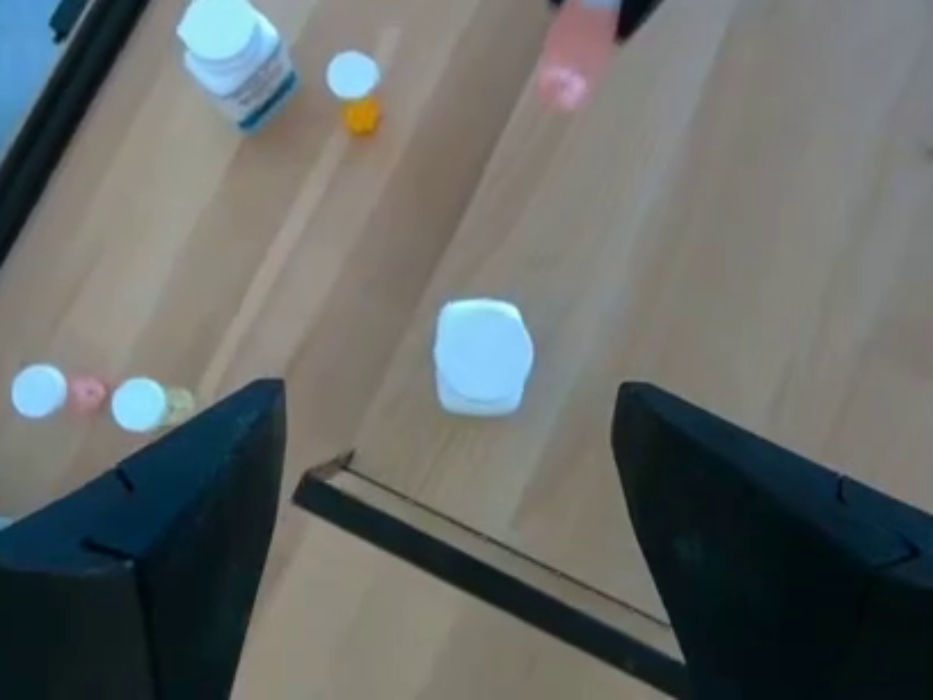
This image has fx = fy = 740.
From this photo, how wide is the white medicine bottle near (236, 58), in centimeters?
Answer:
Approximately 4.9 centimeters
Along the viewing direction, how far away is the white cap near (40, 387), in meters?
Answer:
Approximately 0.379 meters
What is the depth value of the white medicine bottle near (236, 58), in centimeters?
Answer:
Approximately 38.3 centimeters
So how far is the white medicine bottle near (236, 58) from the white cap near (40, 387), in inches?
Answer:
Approximately 7.8 inches
